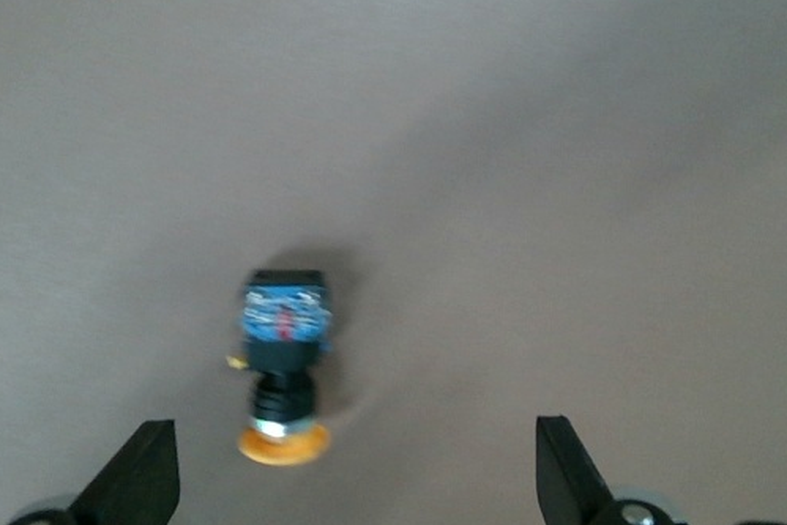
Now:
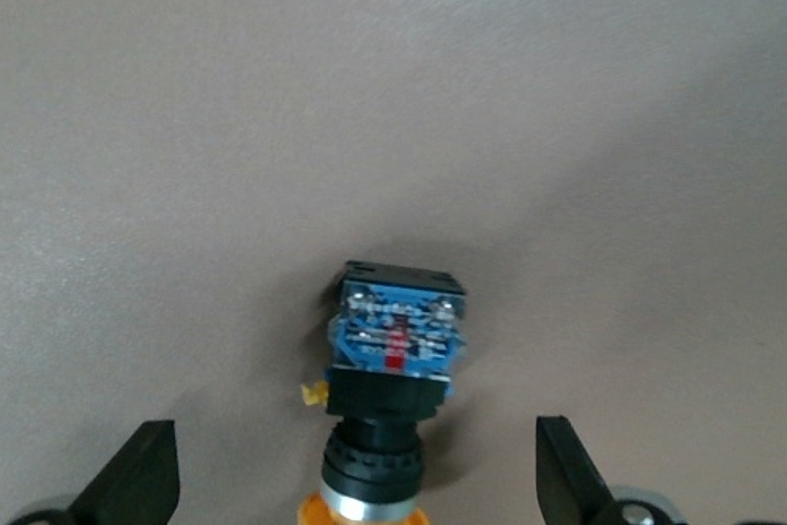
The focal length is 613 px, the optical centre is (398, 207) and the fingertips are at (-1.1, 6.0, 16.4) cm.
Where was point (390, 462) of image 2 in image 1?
[290, 396]
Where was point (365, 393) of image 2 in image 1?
[269, 355]
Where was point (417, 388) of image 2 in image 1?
[301, 348]
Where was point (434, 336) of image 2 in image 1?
[307, 314]
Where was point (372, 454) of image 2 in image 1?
[278, 393]
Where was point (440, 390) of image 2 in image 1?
[316, 347]
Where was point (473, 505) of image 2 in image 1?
[363, 419]
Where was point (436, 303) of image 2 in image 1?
[305, 293]
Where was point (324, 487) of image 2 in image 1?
[252, 419]
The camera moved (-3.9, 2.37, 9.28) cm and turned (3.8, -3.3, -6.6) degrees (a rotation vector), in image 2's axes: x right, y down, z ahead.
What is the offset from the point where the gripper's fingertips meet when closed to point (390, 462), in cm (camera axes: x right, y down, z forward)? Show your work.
In image 1: (290, 396)
Lens distortion: small
Without the rotation = (290, 396) rotated by (-3.8, 3.3, 6.6) degrees = (300, 427)
Disparity in x = 300 − 390 = -90 px
Pixels from centre = 300 − 398 = -98 px
Depth = (focal length × move right − pixels from centre × move ahead) ÷ disparity = (613 × (-3.9) − (-98) × 9.28) ÷ (-90) = (-2390.7 − (-909.44)) ÷ (-90) = -1481.26 ÷ (-90) = 16.5 cm
Right of the camera = (x − centre x) × depth ÷ focal length = (390 − 398) × 16.5 ÷ 613 = -0.2 cm
Down from the camera = (y − centre y) × depth ÷ focal length = (462 − 207) × 16.5 ÷ 613 = 6.9 cm
Offset = (right, down, depth) − fingertips = (-0.2, 6.9, 16.5) − (-1.1, 6.0, 16.4) = (0.9, 0.9, 0.1) cm
Between the fingers? yes
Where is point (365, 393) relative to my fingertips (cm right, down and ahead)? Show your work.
In image 1: (269, 355)
Lens distortion: small
Without the rotation = (269, 355) rotated by (-3.8, 3.3, 6.6) degrees = (285, 383)
Disparity in x = 285 − 365 = -80 px
Pixels from centre = 285 − 398 = -113 px
Depth = (focal length × move right − pixels from centre × move ahead) ÷ disparity = (613 × (-3.9) − (-113) × 9.28) ÷ (-80) = (-2390.7 − (-1048.64)) ÷ (-80) = -1342.06 ÷ (-80) = 16.8 cm
Right of the camera = (x − centre x) × depth ÷ focal length = (365 − 398) × 16.8 ÷ 613 = -0.9 cm
Down from the camera = (y − centre y) × depth ÷ focal length = (393 − 207) × 16.8 ÷ 613 = 5.1 cm
Offset = (right, down, depth) − fingertips = (-0.9, 5.1, 16.8) − (-1.1, 6.0, 16.4) = (0.2, -0.9, 0.4) cm
Between the fingers? maybe
